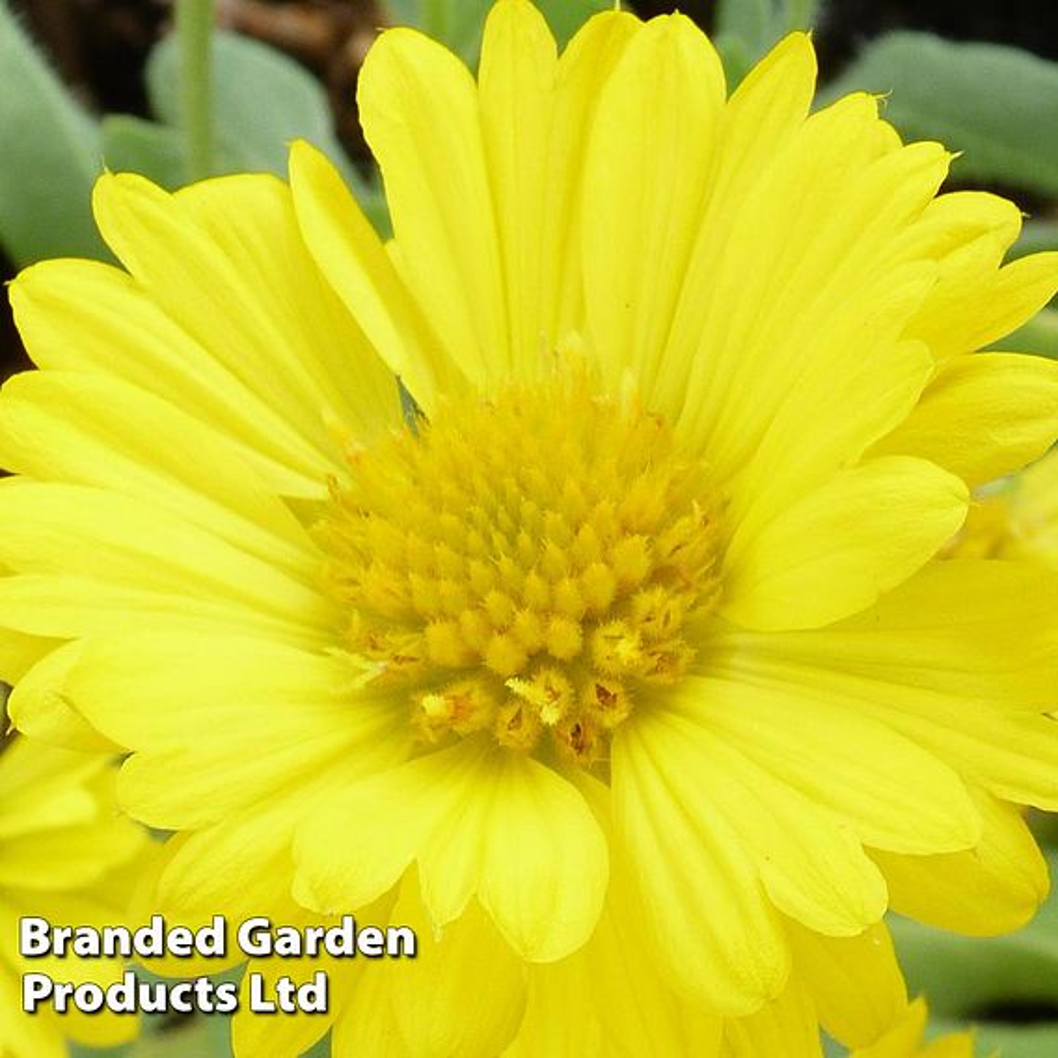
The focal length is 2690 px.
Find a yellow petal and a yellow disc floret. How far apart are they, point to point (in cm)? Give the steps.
Yellow petal: at (807, 306), depth: about 16.4 cm
Yellow disc floret: at (526, 563), depth: about 17.7 cm
Difference in the image plane: about 2.3 cm
Depth difference = 17.7 - 16.4 = 1.3 cm
Straight-line distance = sqrt(difference in the image plane^2 + depth difference^2) = sqrt(2.3^2 + 1.3^2) = 2.6 cm
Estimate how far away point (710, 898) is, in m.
0.148
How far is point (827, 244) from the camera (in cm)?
16.2
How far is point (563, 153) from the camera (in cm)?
17.6
